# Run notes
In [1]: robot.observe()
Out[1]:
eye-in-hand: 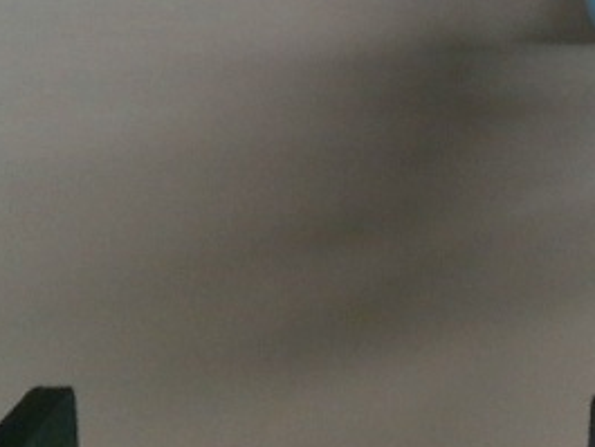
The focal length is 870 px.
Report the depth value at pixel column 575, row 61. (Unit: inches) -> 18.5 inches
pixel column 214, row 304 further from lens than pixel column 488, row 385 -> no
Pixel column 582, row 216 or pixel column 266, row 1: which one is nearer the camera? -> pixel column 266, row 1
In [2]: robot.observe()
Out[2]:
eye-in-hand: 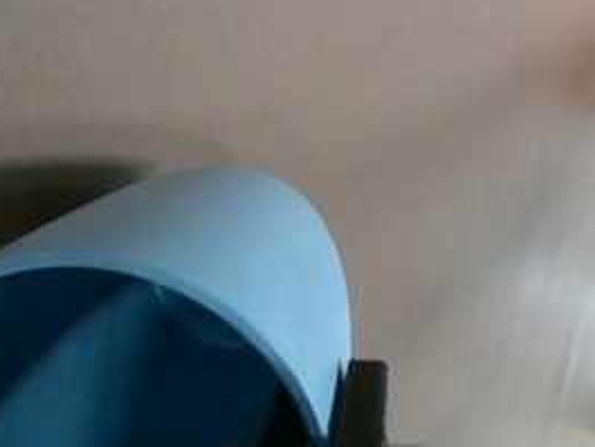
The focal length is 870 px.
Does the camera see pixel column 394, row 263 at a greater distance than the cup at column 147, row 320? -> yes
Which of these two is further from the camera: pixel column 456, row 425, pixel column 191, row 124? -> pixel column 456, row 425
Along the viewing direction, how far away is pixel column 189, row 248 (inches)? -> 5.6 inches
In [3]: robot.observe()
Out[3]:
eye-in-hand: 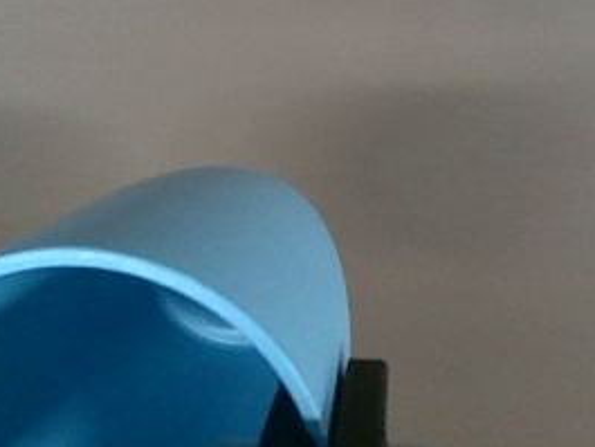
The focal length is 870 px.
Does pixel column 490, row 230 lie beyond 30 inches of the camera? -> no
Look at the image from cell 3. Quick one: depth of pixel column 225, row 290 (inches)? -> 5.4 inches
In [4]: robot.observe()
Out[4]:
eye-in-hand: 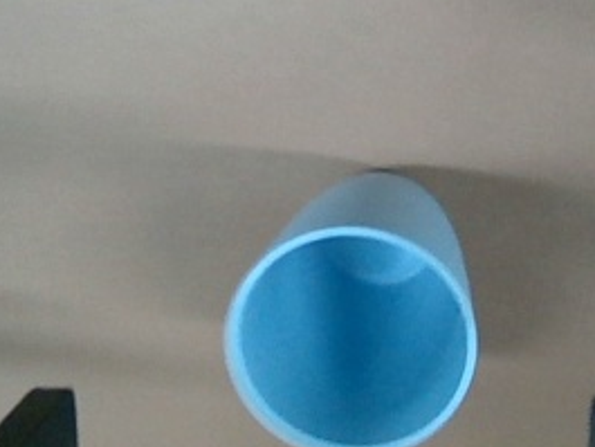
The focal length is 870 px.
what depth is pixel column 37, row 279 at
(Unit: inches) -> 16.3 inches
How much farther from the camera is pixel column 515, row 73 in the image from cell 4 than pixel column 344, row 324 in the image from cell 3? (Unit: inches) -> 6.1 inches
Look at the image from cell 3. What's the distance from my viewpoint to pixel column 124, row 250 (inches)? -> 5.5 inches
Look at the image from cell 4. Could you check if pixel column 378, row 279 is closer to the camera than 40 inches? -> yes
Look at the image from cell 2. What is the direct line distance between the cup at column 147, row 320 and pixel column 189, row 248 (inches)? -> 3.7 inches
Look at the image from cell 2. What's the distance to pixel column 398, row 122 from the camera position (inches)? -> 13.7 inches
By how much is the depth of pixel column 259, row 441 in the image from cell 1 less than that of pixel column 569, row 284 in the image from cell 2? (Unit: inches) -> 8.7 inches
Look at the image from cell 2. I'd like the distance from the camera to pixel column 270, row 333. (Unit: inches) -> 5.3 inches
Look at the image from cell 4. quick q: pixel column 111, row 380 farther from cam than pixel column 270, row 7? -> yes
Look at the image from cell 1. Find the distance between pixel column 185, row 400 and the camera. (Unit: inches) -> 19.5 inches
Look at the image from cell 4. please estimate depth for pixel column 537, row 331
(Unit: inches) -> 15.0 inches
